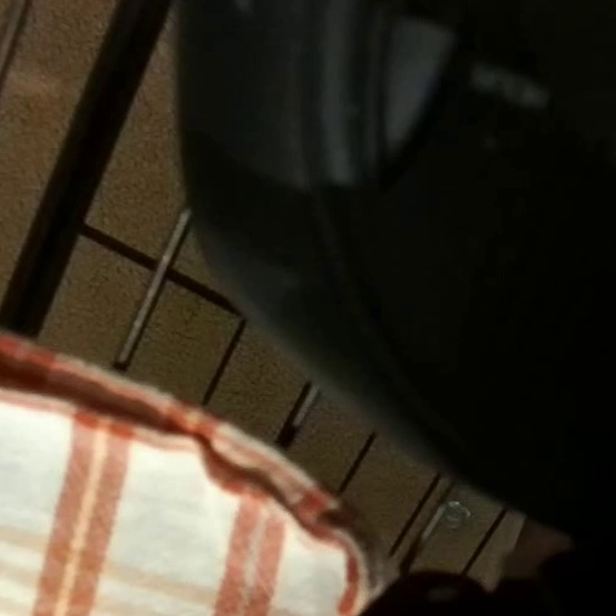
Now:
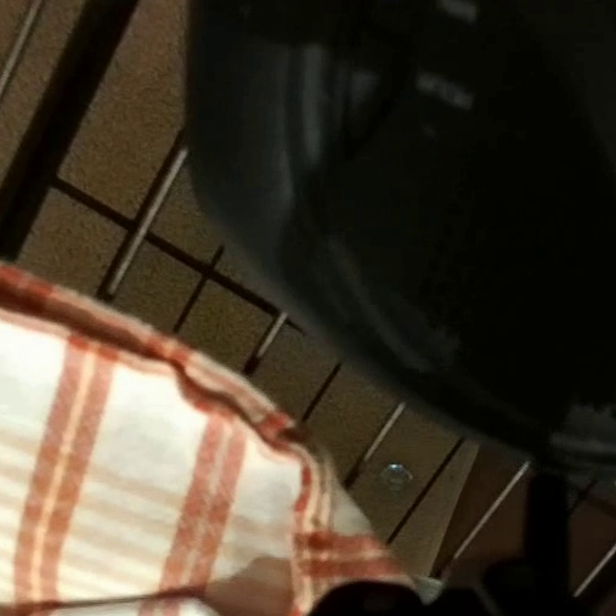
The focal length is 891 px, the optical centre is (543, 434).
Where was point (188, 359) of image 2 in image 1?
[215, 431]
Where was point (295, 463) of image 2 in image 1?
[340, 553]
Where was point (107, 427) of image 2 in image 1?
[125, 515]
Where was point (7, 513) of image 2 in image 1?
out of view
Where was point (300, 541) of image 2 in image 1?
out of view
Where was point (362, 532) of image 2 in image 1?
out of view
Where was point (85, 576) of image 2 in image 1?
out of view
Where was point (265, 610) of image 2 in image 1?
out of view
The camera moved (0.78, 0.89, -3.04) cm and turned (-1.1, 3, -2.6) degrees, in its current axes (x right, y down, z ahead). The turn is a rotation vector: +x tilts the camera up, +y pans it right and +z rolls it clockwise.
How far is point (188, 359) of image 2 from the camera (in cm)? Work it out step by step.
Same point in image 1: (215, 431)
Lens distortion: small
With the camera's turn undone = (215, 431) rotated by (1.1, -3, 2.6) degrees = (162, 397)
Parallax in y = 397 - 359 = 38 px
Pixels from centre = 397 - 434 = -37 px
Depth = (focal length · move down - pixels from centre · move ahead) / parallax = (891 · 0.89 - (-37) · (-3.04)) / 38 = (792.99 - 112.48) / 38 = 680.51 / 38 = 17.9 cm
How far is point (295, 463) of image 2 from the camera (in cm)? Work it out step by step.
Same point in image 1: (340, 553)
Lens distortion: small
With the camera's turn undone = (340, 553) rotated by (1.1, -3, 2.6) degrees = (286, 527)
Parallax in y = 527 - 463 = 64 px
Pixels from centre = 527 - 434 = 93 px
Depth = (focal length · move down - pixels from centre · move ahead) / parallax = (891 · 0.89 - 93 · (-3.04)) / 64 = (792.99 - (-282.72)) / 64 = 1075.71 / 64 = 16.8 cm
